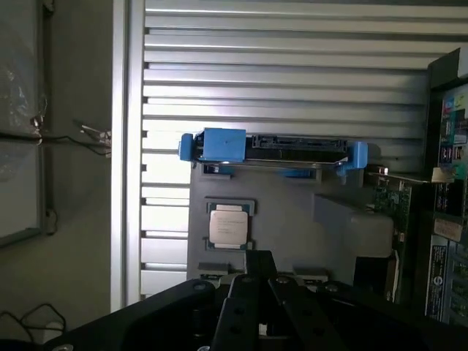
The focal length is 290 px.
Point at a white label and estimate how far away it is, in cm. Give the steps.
Pixel: (449, 229)
Opposite edges: (434, 226), (461, 233)
Span in pixels = √((461 − 434)² + (233 − 226)²) = 28 px
Physical span ≈ 2.8 cm
Depth = focal length × physical span / span in pixels = 290 × 2.8 / 28 = 29.0 cm
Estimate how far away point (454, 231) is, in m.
0.29
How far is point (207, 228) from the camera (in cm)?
33.5
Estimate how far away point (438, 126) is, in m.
0.31
